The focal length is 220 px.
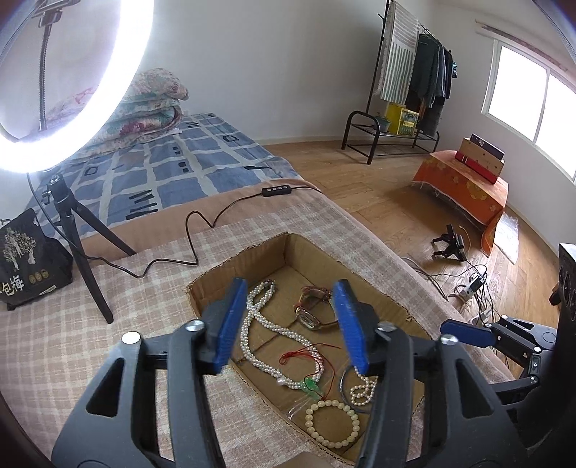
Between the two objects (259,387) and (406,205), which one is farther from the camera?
(406,205)

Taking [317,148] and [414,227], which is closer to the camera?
[414,227]

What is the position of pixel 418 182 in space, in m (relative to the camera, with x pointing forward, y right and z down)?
(1.393, 0.942, -0.324)

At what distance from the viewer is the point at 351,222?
0.438 m

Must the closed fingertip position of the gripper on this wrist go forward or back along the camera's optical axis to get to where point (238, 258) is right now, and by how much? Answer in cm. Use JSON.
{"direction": "forward", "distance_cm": 13.6}

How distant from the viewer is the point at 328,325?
0.828ft

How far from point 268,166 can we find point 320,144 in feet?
4.591

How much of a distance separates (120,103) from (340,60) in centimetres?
171.3

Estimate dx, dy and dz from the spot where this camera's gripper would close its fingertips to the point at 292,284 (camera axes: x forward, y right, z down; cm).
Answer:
(17.7, 0.5, 4.6)

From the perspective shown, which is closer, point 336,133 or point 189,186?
point 189,186

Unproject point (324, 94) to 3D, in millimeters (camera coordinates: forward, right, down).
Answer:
(1650, 310, -1139)

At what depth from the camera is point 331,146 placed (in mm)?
1852

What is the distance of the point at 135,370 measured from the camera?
4.7 cm

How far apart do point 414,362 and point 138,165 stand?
0.813 meters

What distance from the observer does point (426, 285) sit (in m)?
0.336

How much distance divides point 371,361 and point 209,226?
374mm

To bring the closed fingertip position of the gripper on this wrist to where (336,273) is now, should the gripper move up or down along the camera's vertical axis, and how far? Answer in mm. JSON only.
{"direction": "down", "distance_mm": 25}

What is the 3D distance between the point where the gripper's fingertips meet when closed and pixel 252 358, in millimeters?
143

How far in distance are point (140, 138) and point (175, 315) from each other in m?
0.859

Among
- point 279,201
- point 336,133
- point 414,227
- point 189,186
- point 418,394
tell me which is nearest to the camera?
point 418,394

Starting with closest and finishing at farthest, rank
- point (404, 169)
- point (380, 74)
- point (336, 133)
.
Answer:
1. point (380, 74)
2. point (404, 169)
3. point (336, 133)

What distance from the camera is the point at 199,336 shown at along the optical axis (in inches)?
2.79

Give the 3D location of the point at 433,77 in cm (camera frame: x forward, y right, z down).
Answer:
(133.4, 131.5, -135.9)

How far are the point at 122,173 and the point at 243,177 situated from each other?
41.4 cm

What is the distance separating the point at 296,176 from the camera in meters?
0.620

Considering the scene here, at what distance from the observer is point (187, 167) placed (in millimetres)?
606

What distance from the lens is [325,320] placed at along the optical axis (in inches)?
10.59
